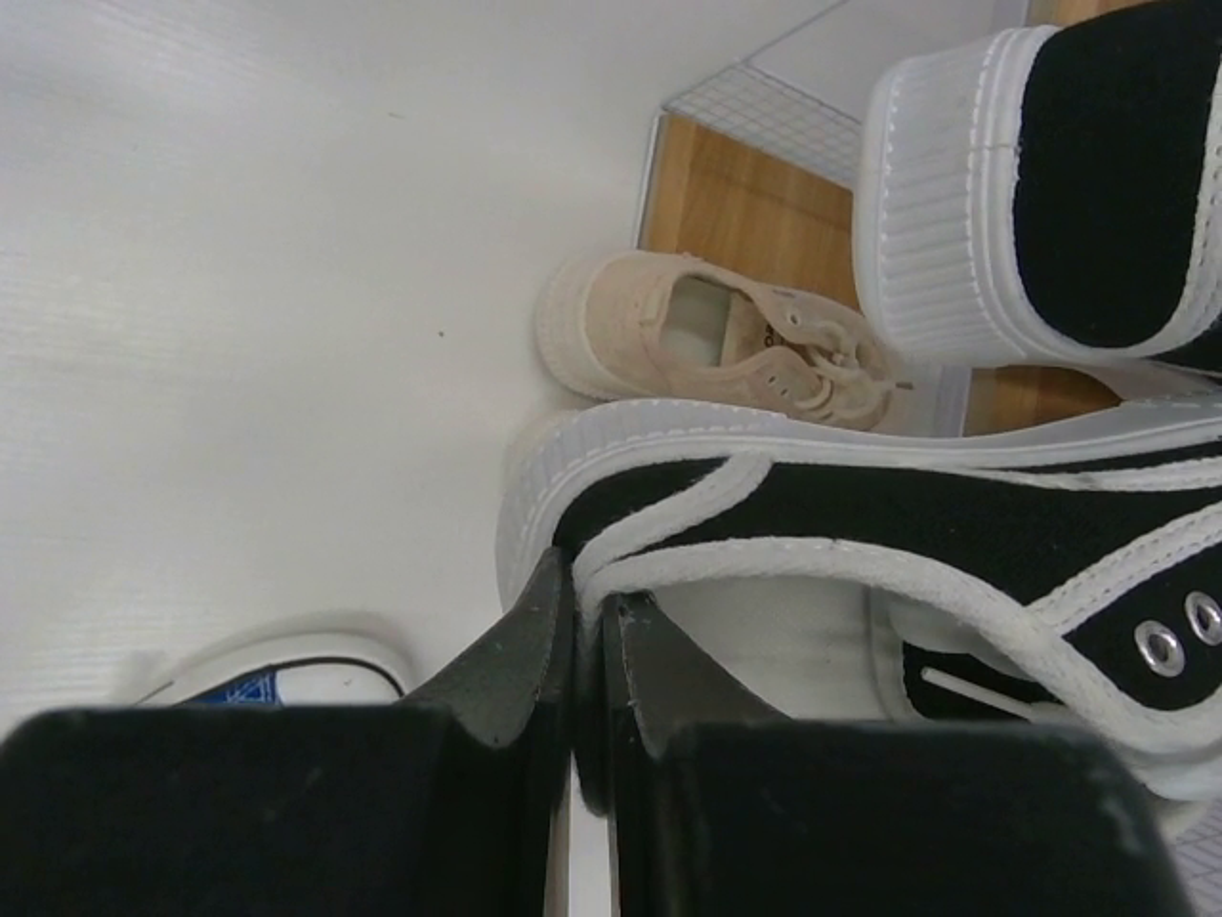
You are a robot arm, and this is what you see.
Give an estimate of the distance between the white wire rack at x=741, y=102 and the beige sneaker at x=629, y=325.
21.4 centimetres
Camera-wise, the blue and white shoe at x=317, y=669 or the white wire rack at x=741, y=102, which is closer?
the blue and white shoe
